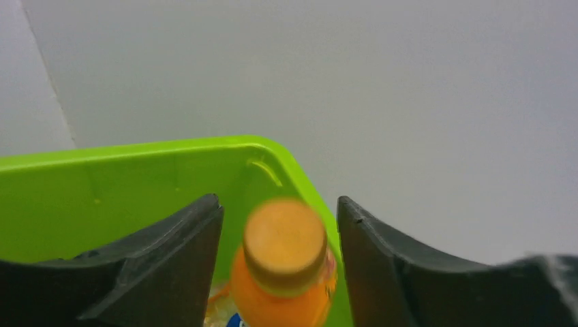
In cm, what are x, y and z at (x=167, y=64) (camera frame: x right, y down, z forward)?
(-14.6, -12.5, 35.7)

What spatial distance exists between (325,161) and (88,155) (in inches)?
11.24

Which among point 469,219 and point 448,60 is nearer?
point 448,60

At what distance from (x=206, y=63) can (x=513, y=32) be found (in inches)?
12.95

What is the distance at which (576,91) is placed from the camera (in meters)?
0.320

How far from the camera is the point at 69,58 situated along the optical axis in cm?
36.4

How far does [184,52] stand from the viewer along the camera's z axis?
345mm

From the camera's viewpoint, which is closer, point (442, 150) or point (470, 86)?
point (470, 86)

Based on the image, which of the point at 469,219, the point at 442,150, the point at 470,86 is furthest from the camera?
the point at 469,219

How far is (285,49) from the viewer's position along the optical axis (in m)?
0.330

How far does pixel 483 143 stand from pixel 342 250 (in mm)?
339

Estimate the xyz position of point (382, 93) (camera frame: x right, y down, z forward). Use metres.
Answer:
(0.113, -0.087, 0.349)

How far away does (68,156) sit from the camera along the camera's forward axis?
248 millimetres

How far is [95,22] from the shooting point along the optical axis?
1.079 feet

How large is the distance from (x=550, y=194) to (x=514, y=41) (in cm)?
24.6

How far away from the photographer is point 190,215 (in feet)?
0.357

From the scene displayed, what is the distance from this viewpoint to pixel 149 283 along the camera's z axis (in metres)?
0.074
